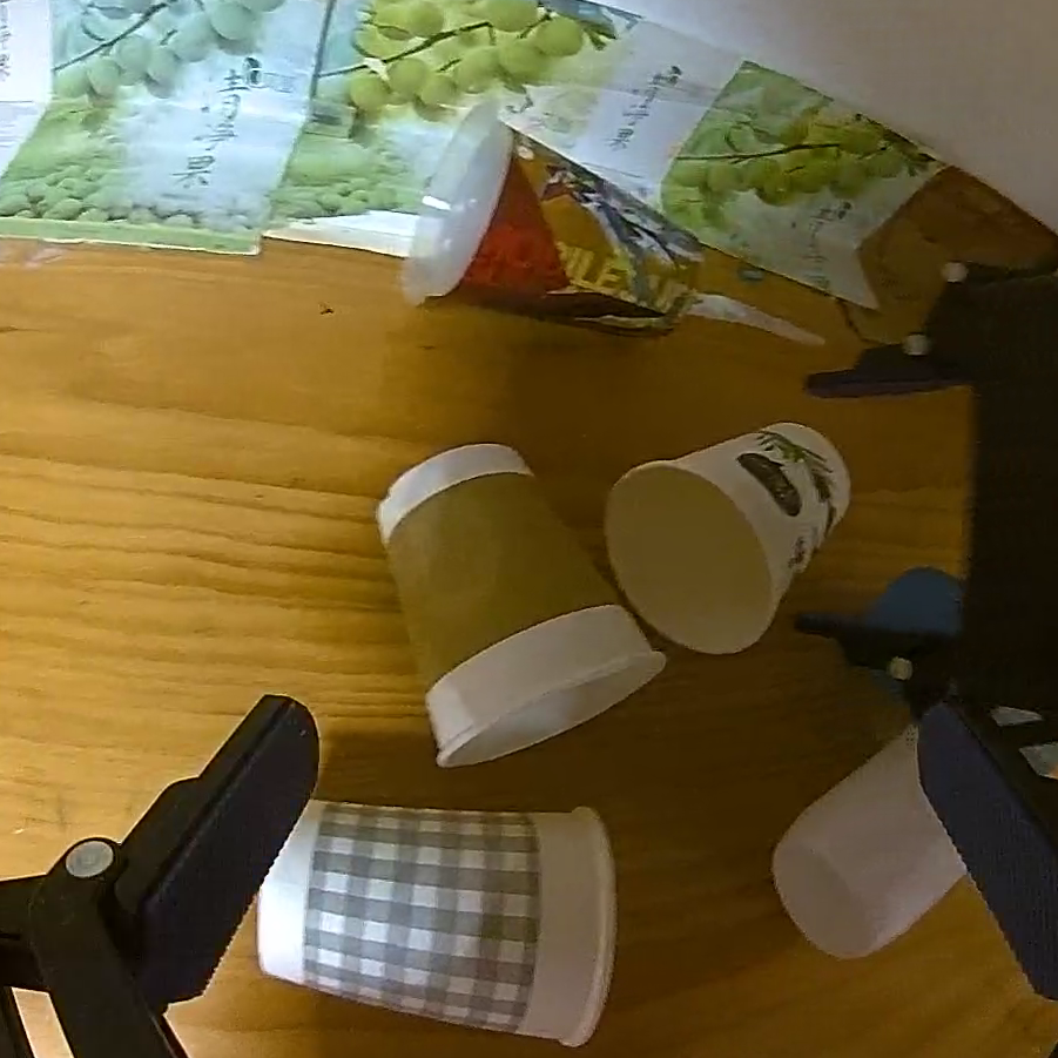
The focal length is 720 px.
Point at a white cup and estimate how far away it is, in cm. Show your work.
Location: (711, 533)
Endpoints: (708, 449), (764, 632)
Apparent size = √((764 − 708)² + (632 − 449)²) = 191 px
Real size ≈ 6.5 cm
Distance = focal length × real size / apparent size = 720 × 6.5 / 191 = 24.5 cm
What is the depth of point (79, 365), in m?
0.220
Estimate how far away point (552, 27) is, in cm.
30.2
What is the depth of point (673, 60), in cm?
32.5
